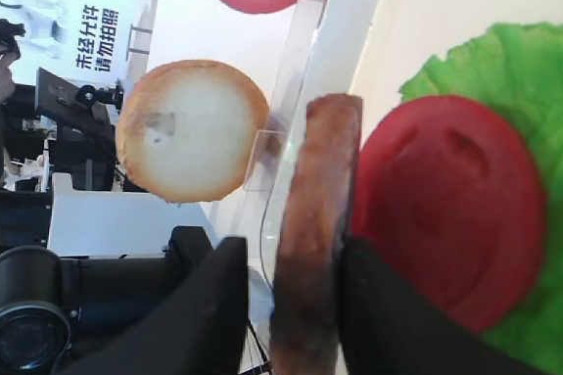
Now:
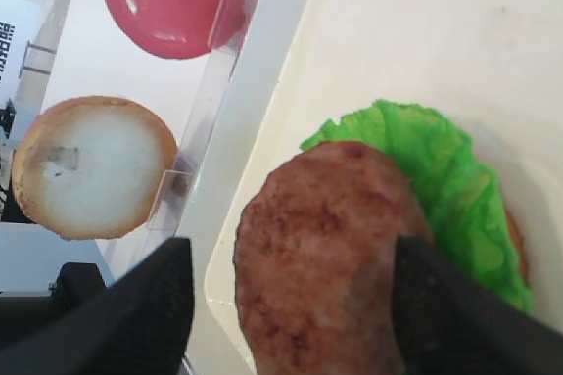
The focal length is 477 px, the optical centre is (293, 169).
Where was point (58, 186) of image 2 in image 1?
[158, 151]
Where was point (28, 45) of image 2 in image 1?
[132, 28]
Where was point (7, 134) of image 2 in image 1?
[118, 111]
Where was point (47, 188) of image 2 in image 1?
[148, 154]
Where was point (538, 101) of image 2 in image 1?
out of view
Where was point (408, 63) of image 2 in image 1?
out of view
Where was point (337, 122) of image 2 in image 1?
[443, 58]
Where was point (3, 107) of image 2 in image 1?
[113, 86]
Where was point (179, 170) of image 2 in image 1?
[272, 130]
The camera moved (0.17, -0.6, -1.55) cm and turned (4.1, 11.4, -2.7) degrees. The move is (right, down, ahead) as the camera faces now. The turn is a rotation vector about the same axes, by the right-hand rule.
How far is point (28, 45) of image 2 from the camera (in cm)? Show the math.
Match in image 1: (132, 28)
Lens distortion: small
With the camera's turn undone = (132, 28) rotated by (-4.1, -11.4, 2.7) degrees = (29, 43)
Shift in y = 43 − 45 = -2 px, too small to triangulate
Depth by eye ≈ 259.8 cm
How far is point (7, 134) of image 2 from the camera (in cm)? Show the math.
Match in image 1: (118, 111)
Lens distortion: small
With the camera's turn undone = (118, 111) rotated by (-4.1, -11.4, 2.7) degrees = (4, 130)
Shift in y = 130 − 134 = -4 px, too small to triangulate
Depth by eye ≈ 109.6 cm
